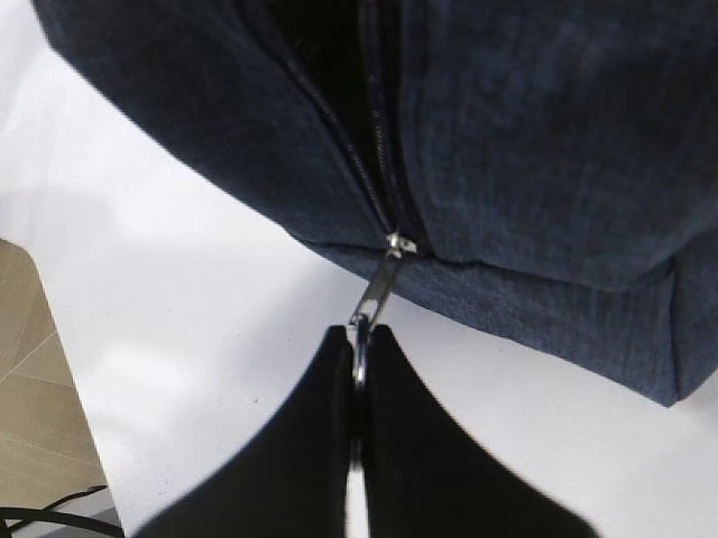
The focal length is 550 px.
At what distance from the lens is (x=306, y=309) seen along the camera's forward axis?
0.781 ft

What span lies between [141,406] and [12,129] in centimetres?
24.1

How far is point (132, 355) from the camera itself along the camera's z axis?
0.272 m

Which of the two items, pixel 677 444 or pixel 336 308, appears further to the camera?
pixel 336 308

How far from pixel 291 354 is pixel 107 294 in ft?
0.397

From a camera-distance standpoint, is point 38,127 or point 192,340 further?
point 38,127

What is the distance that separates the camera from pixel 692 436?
0.547ft

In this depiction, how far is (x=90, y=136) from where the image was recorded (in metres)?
0.342

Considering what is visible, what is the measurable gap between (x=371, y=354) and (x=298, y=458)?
0.032m

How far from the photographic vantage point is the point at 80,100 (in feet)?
1.179

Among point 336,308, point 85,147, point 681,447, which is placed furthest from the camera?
point 85,147

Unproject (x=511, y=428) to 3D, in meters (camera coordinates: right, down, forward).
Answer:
(0.051, 0.062, 0.189)

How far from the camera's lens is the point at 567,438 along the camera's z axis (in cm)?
18.1

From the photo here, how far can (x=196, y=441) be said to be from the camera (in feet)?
0.791

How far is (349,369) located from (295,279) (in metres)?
0.151

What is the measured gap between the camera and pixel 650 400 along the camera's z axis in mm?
174

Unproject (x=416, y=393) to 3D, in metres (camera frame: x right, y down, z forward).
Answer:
(0.009, 0.023, 0.089)
